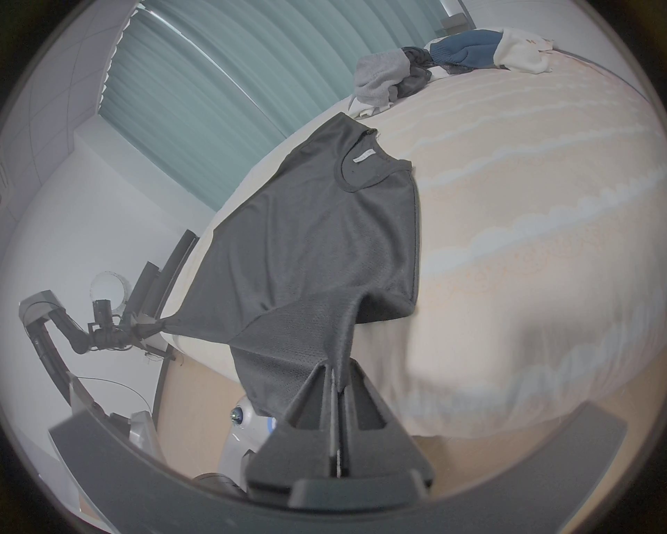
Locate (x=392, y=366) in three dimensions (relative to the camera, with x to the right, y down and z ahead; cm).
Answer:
(3.2, 5.4, 8.7)

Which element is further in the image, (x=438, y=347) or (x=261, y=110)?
(x=261, y=110)

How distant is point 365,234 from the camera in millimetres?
138

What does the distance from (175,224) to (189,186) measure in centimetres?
54.8

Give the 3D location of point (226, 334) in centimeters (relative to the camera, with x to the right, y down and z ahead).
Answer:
(-13.3, 8.4, 19.7)

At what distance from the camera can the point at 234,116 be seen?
1.294 metres

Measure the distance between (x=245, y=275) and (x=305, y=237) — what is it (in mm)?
108

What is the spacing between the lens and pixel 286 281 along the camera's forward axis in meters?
0.175

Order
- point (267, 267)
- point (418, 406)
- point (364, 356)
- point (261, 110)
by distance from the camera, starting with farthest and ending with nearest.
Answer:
point (261, 110), point (267, 267), point (364, 356), point (418, 406)

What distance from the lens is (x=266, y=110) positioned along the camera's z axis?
1.245 m

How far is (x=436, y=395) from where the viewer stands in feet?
0.228

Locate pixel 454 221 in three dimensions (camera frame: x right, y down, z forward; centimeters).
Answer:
(8.1, -3.1, 10.4)

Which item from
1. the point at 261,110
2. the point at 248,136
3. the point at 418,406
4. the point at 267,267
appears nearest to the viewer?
the point at 418,406

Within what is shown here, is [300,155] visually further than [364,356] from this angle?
Yes

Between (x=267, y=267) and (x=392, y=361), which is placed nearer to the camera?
(x=392, y=361)

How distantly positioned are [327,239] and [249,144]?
80.44 inches

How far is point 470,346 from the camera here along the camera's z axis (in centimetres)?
6.9

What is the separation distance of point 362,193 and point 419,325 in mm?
131

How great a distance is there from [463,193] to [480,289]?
7.6 centimetres

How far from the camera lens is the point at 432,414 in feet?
0.220

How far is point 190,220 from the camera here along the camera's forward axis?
198.8cm

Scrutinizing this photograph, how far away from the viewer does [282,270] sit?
18.7 centimetres

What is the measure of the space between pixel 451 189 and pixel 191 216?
282.5 centimetres
